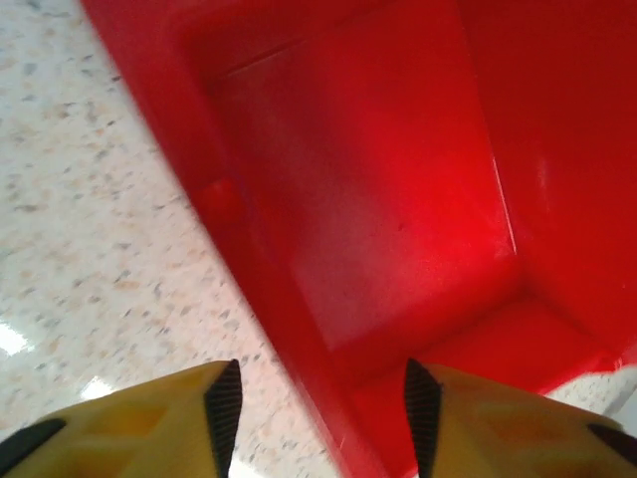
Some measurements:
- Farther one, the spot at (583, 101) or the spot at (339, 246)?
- The spot at (339, 246).
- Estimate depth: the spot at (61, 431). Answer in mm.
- I'd say 59 millimeters.
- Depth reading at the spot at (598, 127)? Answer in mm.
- Somewhere near 114 millimeters.
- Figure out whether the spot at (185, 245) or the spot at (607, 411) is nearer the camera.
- Going with the spot at (185, 245).
